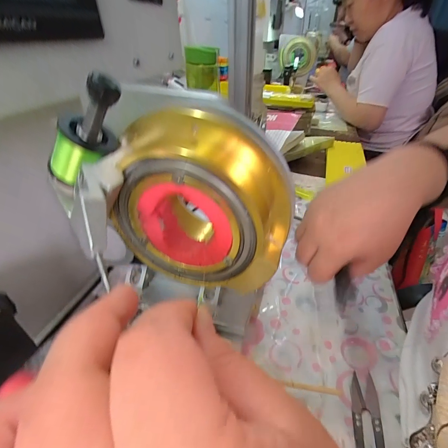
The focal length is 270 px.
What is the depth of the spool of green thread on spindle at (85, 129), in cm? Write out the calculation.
Edges: (117, 82), (52, 177)
Physical size ~ 6.0 cm
Size in the image = sqrt((117 - 52)**2 + (177 - 82)**2) = 115 px
Depth = focal length * physical size / size in the image = 270 * 6.0 / 115 = 14.1 cm
